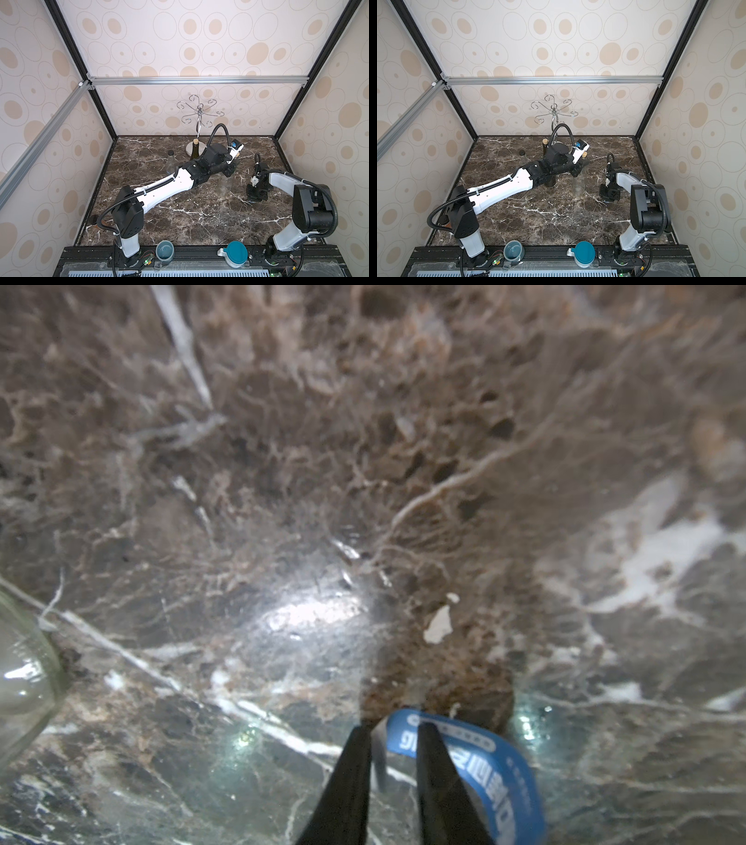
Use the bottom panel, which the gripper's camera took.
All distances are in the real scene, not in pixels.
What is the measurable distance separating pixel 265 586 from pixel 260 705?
4.4cm

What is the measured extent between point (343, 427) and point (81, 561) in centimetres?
8.4

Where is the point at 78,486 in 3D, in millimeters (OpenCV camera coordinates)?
(-71, -18, 81)

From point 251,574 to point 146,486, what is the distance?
0.098ft

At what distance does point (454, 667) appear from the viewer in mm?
82

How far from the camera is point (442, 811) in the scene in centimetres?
6.2

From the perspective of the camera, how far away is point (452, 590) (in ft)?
0.236

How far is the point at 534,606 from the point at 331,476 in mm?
53

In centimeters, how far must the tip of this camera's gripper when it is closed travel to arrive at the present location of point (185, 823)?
12.6

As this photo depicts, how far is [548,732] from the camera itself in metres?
0.085

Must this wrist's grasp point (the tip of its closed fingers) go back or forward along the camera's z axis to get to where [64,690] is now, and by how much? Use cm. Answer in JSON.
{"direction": "forward", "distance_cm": 2.5}

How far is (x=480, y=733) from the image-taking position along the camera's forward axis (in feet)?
0.290

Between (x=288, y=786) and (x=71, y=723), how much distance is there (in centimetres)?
9.0

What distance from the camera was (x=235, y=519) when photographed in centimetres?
7.6

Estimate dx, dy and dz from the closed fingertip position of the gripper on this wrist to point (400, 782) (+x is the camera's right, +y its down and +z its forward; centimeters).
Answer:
(0.3, 2.0, 1.2)

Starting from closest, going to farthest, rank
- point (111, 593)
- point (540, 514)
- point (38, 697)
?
point (540, 514) < point (111, 593) < point (38, 697)

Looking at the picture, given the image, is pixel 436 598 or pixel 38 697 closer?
pixel 436 598

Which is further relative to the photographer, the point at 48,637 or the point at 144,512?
the point at 48,637

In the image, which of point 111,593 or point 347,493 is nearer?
point 347,493

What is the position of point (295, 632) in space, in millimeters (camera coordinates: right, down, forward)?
(-21, 17, 88)

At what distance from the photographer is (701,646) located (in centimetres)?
6.5

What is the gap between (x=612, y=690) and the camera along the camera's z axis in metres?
0.075

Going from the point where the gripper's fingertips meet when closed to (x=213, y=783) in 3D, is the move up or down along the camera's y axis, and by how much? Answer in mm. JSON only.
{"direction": "down", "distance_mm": 32}

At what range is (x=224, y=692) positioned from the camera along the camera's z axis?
0.105 m

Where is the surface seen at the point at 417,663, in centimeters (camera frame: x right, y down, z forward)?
(1.2, 2.5, 8.4)

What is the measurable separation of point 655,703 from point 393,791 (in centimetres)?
8.5

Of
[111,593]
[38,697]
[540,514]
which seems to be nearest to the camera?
[540,514]
